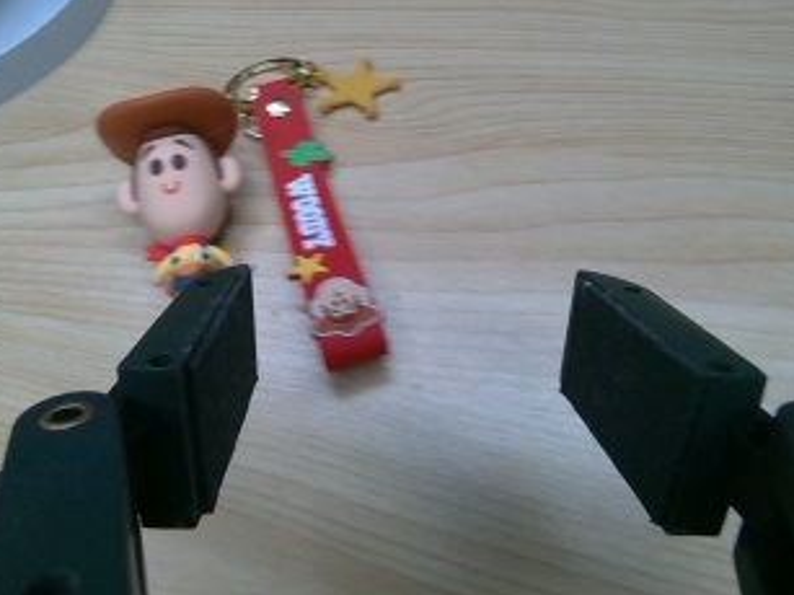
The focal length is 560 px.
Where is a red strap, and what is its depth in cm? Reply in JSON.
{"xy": [342, 309], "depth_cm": 13.7}
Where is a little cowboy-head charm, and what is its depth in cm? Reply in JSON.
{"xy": [164, 130], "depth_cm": 15.9}
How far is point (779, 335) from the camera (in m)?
0.139
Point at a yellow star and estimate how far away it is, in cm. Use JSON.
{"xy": [355, 89], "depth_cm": 19.8}
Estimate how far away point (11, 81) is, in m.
0.214
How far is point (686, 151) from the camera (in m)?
0.172
